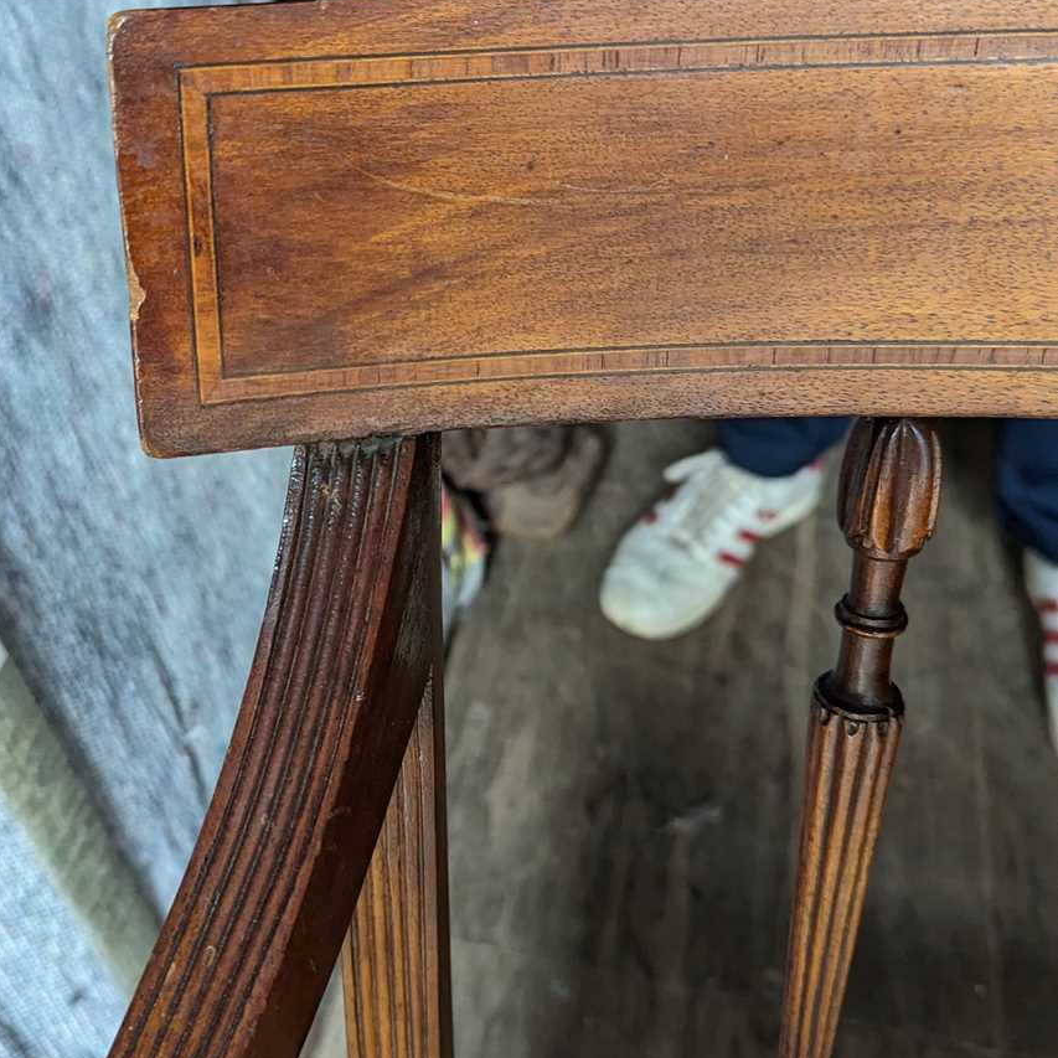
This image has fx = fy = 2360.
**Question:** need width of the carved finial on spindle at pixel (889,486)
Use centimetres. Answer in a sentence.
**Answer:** The span of the carved finial on spindle at pixel (889,486) from edge to edge is 2.3 centimetres.

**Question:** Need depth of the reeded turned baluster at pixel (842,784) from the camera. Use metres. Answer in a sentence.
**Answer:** The z-distance from the camera to the reeded turned baluster at pixel (842,784) is 0.571 metres.

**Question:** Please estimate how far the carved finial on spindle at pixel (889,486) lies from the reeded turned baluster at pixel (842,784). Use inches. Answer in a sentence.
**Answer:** The segment joining the carved finial on spindle at pixel (889,486) and the reeded turned baluster at pixel (842,784) has a length of 3.1 inches.

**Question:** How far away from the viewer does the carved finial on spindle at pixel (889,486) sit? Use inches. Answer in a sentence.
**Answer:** Measured from the camera, the carved finial on spindle at pixel (889,486) is 21.4 inches away.

